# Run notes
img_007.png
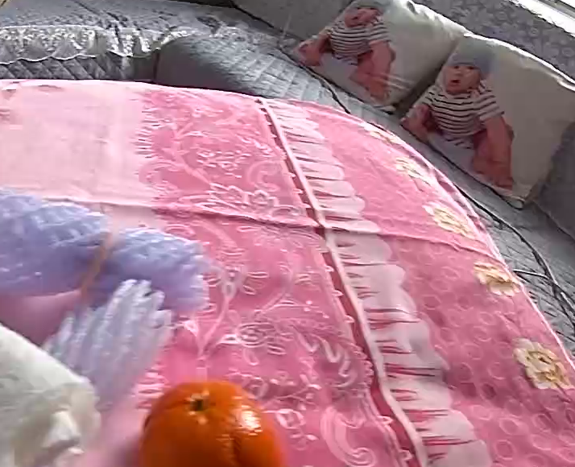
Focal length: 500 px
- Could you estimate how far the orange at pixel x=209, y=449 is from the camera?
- 6.5 in.
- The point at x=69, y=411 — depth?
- 4.7 in.
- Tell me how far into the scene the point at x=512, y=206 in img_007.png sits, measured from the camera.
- 41.4 in.
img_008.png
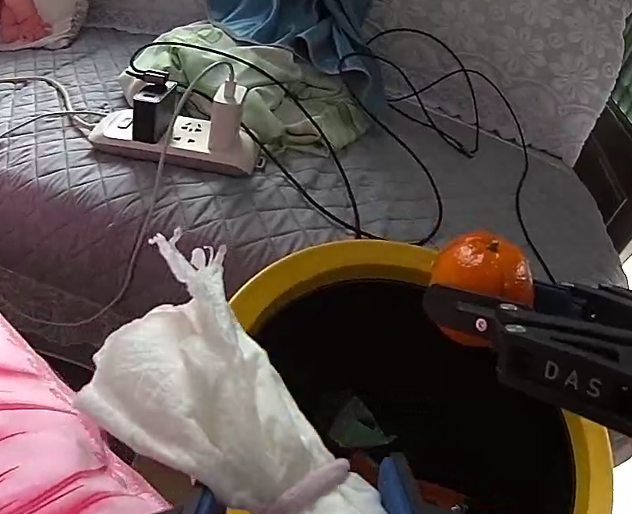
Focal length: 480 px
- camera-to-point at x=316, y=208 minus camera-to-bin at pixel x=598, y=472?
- 10.5 in.
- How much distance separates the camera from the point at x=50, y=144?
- 20.3 in.
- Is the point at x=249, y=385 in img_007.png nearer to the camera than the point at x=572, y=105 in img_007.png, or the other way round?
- The point at x=249, y=385 in img_007.png.
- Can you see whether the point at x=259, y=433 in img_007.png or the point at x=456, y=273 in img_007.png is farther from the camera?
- The point at x=456, y=273 in img_007.png.
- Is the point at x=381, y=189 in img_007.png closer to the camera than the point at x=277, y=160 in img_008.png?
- Yes.
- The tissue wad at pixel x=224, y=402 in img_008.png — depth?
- 4.1 in.
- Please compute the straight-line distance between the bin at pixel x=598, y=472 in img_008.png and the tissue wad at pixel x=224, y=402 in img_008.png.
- 10.8 in.
